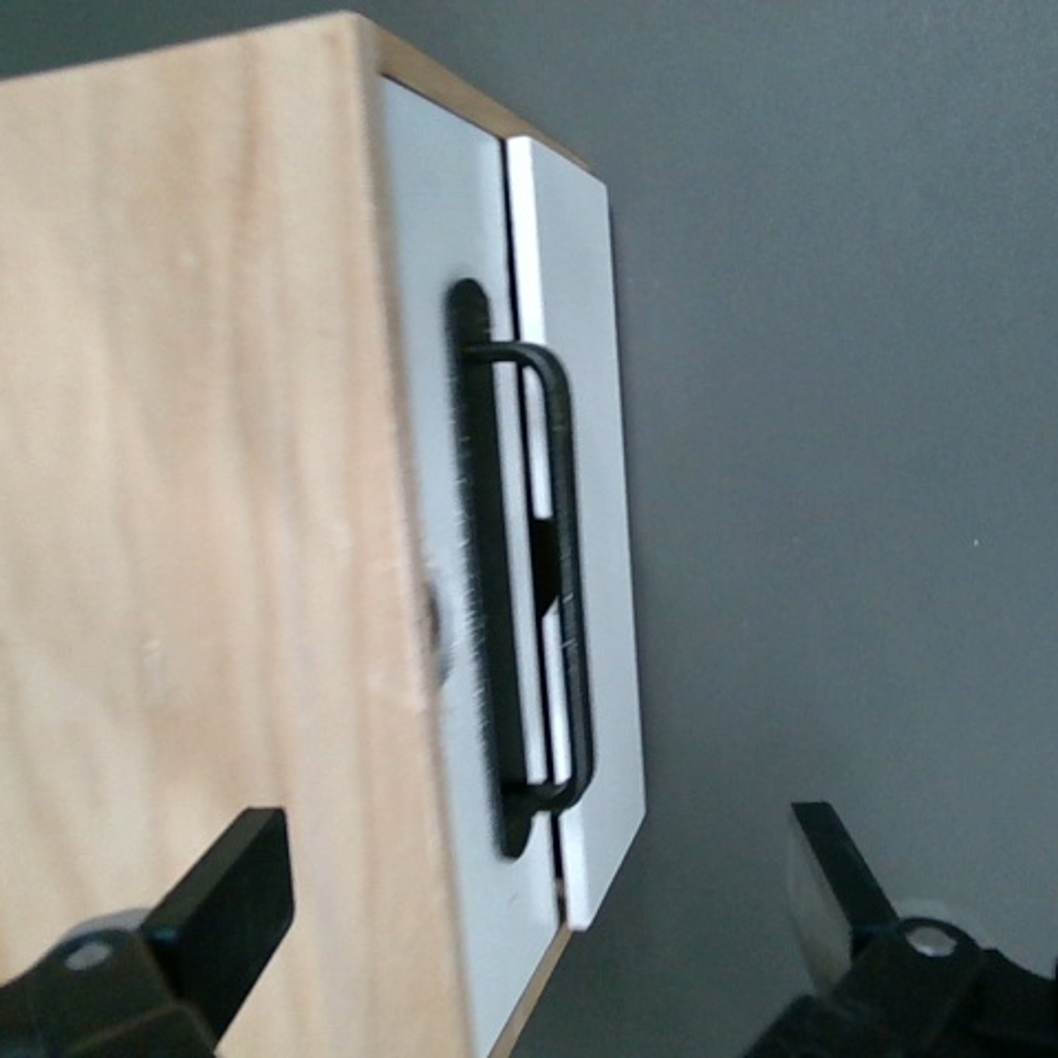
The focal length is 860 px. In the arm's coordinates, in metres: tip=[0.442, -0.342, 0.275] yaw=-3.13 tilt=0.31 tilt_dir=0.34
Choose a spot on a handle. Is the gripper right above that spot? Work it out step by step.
Handle: at (527, 799)
Going straight down, the gripper lands at: (740, 559)
Error right in the picture ≈ -0.059 m
Error up in the picture ≈ -0.064 m
Picture right, in the arm's axes = (cos(yaw), sin(yaw)) = (cos(-3.13), sin(-3.13)) = (-1.000, -0.012)
Picture up, in the arm's axes = (-sin(yaw), cos(yaw)) = (0.012, -1.000)
Move = error right × picture right + error up × picture up = -0.059 × (-1.000, -0.012) + (-0.064) × (0.012, -1.000) = (0.058, 0.065) m
New position = tip + move = (0.442, -0.342) + (0.058, 0.065) = (0.500, -0.277) m
Length of the move = √(0.058² + 0.065²) = 0.087 m
Lined up (within 0.02 m)? 0.087 ≥ 0.02, so no
